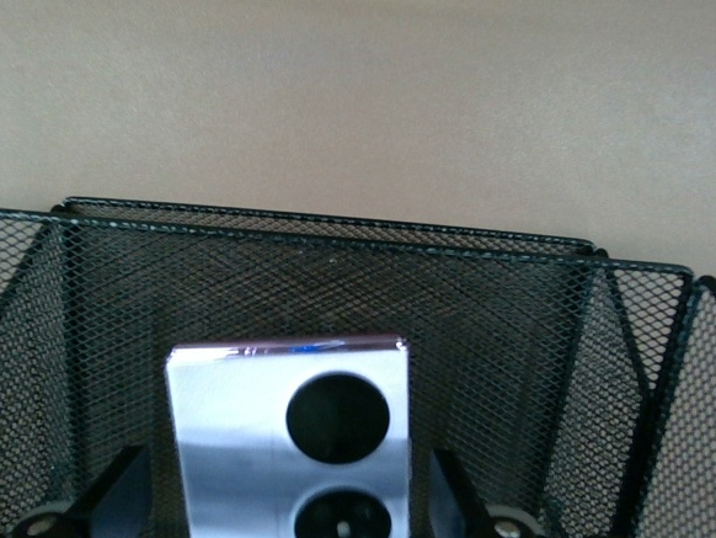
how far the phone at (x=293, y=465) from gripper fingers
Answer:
1.1 in
